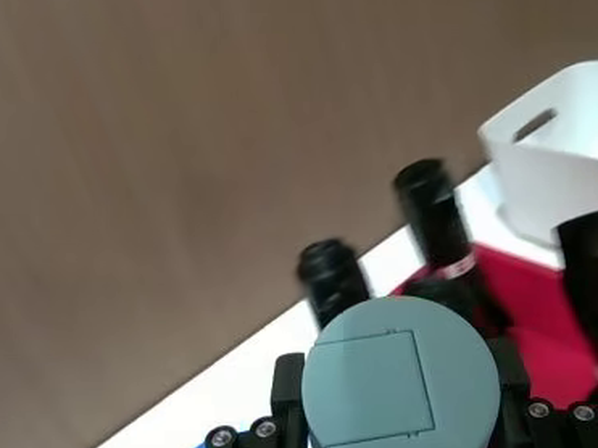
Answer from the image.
The distance between the lens and the surface at (358, 232) is 675 millimetres.
Along the camera's viewing axis, the surface at (295, 229) is 626 millimetres out.
The surface at (186, 192) and the surface at (566, 134) are 412 millimetres apart.
Relative to the camera, the surface at (439, 263) sits at a depth of 454 millimetres.
distance from the surface at (439, 263) to the surface at (289, 429) is roughly 308 millimetres
Ranking the surface at (394, 165) and the surface at (289, 429) by depth, the farther comes out as the surface at (394, 165).
Measured from the camera, the surface at (186, 192) is 550 millimetres away.
Measured from the camera, the surface at (566, 134) is 667 millimetres away.
